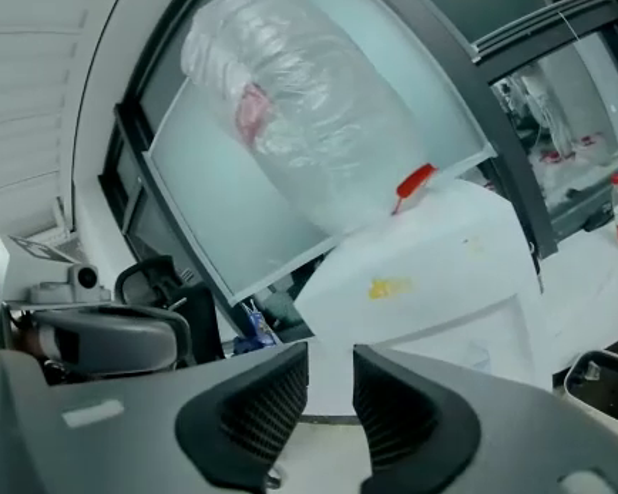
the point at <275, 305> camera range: 139 cm
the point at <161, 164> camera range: 125 cm
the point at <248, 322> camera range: 139 cm
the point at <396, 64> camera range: 57 cm
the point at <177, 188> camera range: 126 cm
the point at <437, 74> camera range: 53 cm
